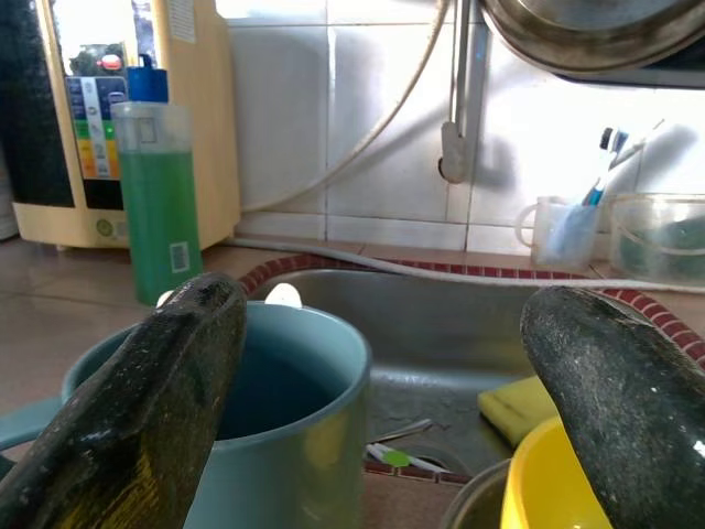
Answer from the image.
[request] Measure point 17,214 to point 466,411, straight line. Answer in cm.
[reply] Roughly 56.4 cm.
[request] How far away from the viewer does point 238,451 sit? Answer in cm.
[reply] About 10.1 cm.
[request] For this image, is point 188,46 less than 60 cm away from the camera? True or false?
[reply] true
